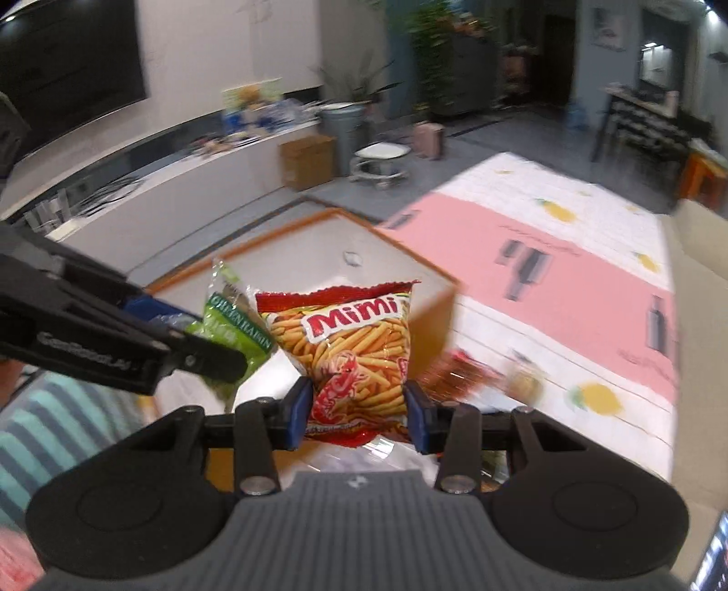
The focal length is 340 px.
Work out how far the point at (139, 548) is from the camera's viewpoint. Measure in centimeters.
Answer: 3.5 centimeters
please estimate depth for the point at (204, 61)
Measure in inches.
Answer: 49.4 inches
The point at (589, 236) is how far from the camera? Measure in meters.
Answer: 0.583 meters
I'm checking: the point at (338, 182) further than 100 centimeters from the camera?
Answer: yes
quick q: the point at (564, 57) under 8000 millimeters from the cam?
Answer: yes
